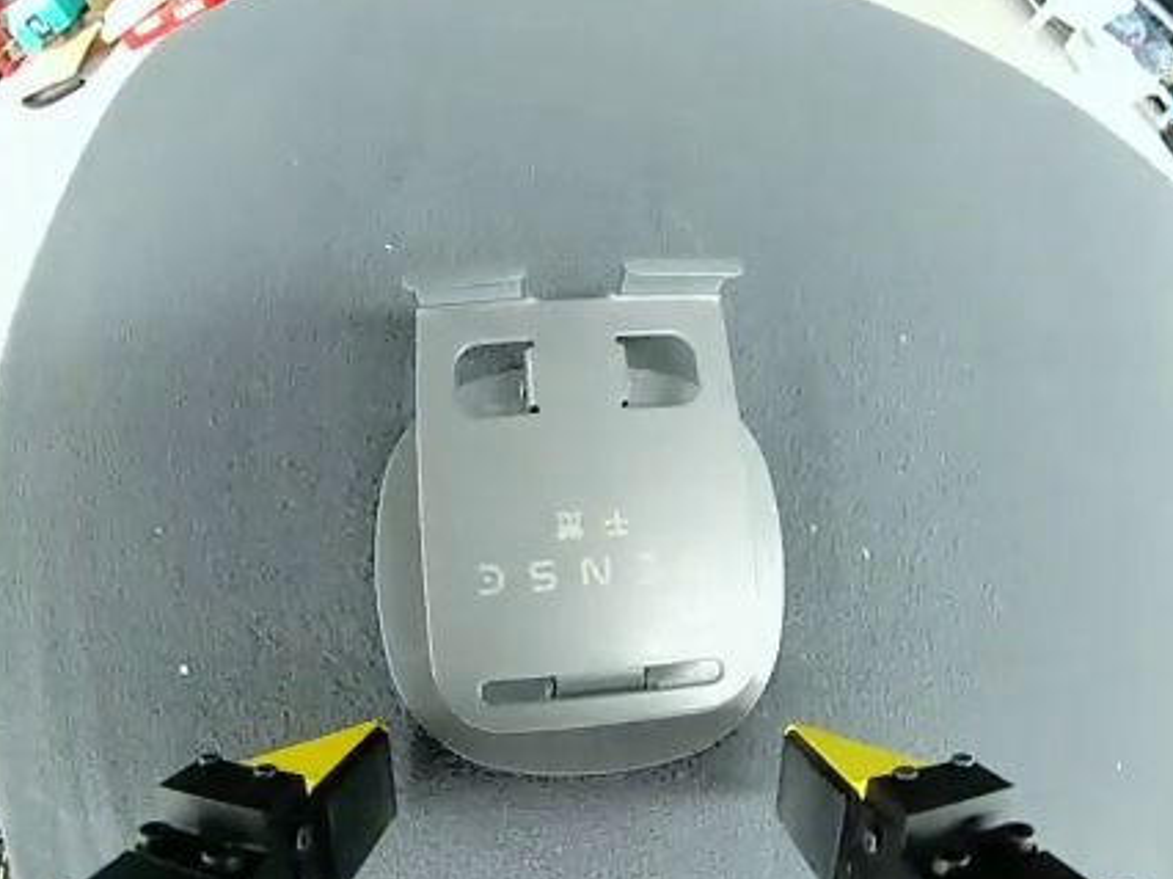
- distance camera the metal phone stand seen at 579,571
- The depth is 9.6 cm.
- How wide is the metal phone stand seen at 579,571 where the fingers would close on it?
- 8.3 cm or so.
